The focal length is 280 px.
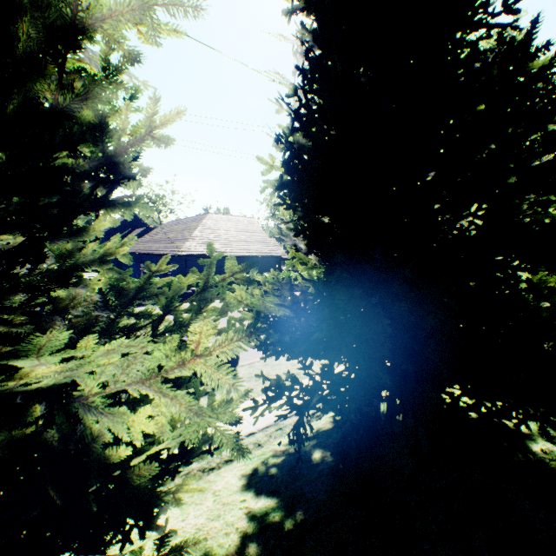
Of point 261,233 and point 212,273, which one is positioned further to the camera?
point 261,233

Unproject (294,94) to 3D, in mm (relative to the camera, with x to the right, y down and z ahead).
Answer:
(262, -2845, 4305)

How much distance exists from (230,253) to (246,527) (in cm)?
2326

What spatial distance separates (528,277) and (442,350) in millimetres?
2500

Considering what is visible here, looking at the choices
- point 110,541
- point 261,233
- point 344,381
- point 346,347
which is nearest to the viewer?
point 110,541

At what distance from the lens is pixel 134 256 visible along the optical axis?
118ft

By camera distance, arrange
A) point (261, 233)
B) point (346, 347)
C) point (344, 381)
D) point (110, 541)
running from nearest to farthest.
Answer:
point (110, 541) < point (346, 347) < point (344, 381) < point (261, 233)

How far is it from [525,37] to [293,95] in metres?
2.78

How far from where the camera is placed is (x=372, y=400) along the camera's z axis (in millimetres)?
4316

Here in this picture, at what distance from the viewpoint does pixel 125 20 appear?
4.17 feet

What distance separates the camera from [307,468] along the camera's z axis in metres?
4.42

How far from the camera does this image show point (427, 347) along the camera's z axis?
3.04m

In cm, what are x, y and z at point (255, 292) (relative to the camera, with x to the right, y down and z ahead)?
(-41, 26, 514)

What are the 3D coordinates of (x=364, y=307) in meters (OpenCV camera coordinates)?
(1.13, 0.38, 3.64)

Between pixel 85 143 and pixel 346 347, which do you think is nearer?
pixel 85 143

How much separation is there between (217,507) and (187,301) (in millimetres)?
3617

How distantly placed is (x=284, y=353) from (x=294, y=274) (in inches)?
934

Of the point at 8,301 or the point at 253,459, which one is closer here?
the point at 8,301

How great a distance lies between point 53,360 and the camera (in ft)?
3.31

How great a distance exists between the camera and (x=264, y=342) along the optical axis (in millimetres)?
4637

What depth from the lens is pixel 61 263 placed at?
2.15 metres

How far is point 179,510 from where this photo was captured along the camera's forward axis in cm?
401

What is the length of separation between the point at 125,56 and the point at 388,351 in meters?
4.11
